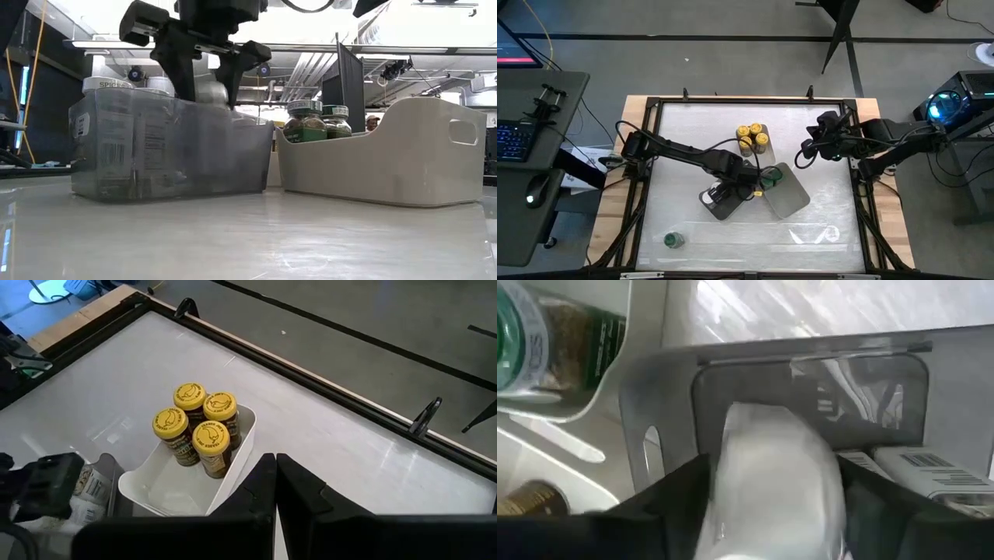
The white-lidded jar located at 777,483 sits 8 cm from the camera.
